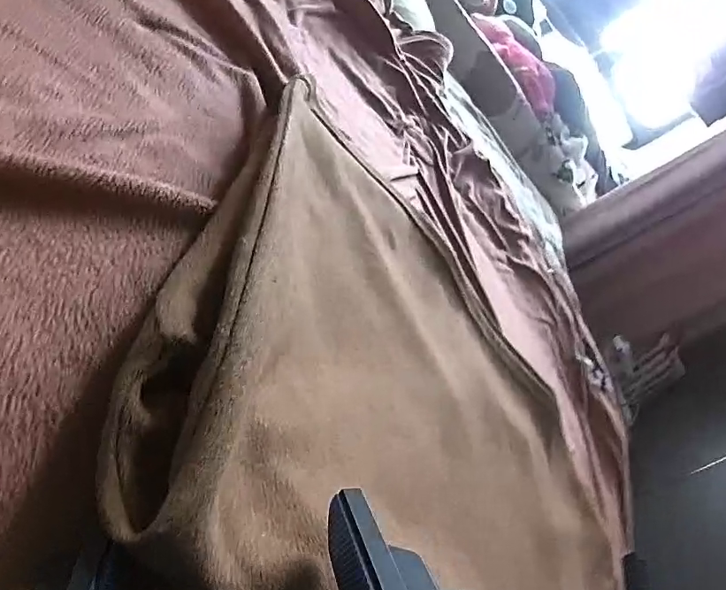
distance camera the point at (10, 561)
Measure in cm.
8.1cm
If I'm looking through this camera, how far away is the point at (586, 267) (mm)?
1825mm
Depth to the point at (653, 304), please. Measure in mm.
1833mm
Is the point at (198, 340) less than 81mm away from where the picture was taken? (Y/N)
N
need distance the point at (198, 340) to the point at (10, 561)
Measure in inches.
3.1in
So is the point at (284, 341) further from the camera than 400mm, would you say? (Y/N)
N
